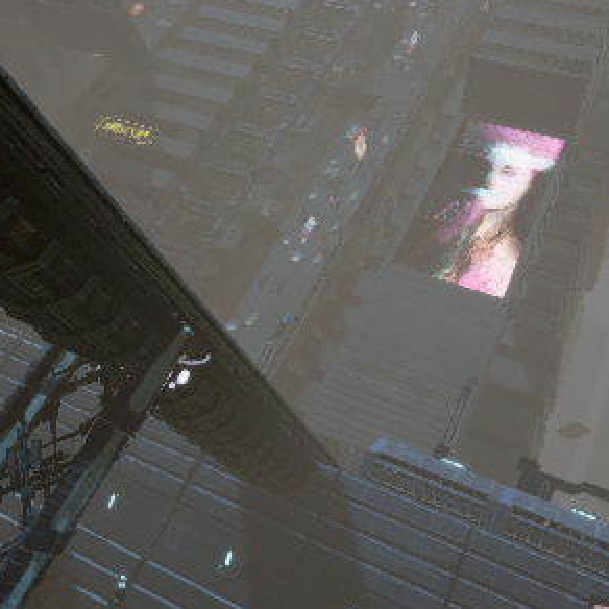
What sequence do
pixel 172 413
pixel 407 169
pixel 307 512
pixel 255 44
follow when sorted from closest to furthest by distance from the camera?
pixel 172 413
pixel 307 512
pixel 255 44
pixel 407 169

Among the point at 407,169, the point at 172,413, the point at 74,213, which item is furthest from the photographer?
the point at 407,169

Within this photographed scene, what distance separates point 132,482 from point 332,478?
29.3 ft

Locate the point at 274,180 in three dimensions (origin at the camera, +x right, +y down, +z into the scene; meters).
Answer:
(-2.09, -10.18, 54.32)

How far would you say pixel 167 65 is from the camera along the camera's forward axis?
60168mm

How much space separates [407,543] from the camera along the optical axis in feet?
88.3

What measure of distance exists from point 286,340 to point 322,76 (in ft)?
77.0

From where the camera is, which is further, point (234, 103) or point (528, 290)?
point (234, 103)

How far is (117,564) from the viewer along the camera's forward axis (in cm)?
3000

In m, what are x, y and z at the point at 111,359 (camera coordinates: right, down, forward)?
(-4.29, 1.18, 16.82)

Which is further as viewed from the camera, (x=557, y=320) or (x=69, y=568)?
(x=557, y=320)

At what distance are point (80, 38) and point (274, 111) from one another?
18.6m

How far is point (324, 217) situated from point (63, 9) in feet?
97.8

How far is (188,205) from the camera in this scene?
53192 millimetres

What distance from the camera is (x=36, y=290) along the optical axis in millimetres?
14120

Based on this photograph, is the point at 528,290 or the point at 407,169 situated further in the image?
the point at 407,169

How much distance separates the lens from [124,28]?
56.8 meters

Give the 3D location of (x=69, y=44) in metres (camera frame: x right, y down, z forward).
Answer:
(-20.68, -23.90, 63.69)

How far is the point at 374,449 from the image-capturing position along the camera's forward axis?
29.8m

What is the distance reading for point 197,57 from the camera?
194 feet

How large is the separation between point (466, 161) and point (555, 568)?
4346 cm

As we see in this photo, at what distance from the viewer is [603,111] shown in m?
50.7

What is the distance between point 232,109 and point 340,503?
38.1 metres
